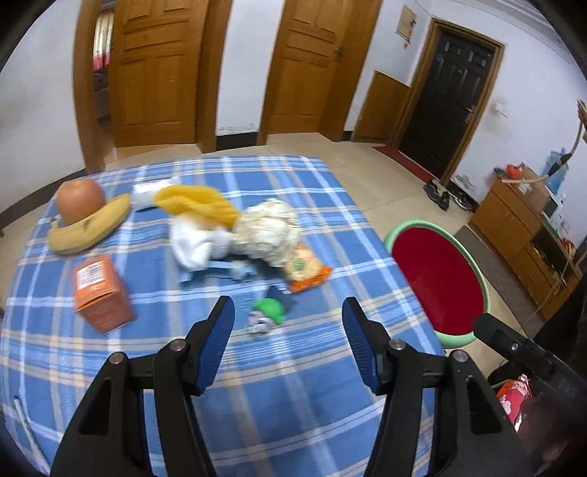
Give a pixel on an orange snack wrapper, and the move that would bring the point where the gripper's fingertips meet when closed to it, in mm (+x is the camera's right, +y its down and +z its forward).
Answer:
(306,270), offset (16, -8, 87)

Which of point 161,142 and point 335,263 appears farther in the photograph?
point 161,142

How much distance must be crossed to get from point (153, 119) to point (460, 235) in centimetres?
259.6

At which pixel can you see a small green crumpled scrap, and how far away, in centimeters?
(270, 310), 18.2 centimeters

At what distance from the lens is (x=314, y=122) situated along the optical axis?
2.123m

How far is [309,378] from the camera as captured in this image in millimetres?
164

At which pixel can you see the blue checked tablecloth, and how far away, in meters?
[312, 385], 0.160 meters

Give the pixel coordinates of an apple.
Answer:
(80, 200)

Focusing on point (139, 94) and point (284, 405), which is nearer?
point (284, 405)

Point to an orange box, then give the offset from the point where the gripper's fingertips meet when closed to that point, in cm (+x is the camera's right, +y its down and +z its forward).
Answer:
(101, 294), offset (-14.2, 0.4, -0.9)

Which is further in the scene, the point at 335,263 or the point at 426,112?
the point at 426,112

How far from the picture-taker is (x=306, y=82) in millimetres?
1698

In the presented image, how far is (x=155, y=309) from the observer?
175 millimetres

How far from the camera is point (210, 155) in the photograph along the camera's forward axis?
1481 mm

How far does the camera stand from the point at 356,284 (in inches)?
9.48

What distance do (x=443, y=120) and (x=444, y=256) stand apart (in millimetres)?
2581

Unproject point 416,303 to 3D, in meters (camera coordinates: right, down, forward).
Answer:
(0.153, 0.074, 0.237)

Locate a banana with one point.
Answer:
(92, 228)

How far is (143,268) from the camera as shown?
199 mm

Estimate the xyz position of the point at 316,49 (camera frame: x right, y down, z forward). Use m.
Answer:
(0.232, -1.722, 1.455)

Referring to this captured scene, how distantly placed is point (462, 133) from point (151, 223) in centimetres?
287.1

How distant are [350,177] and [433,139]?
1559 millimetres

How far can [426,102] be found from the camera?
2.002 m
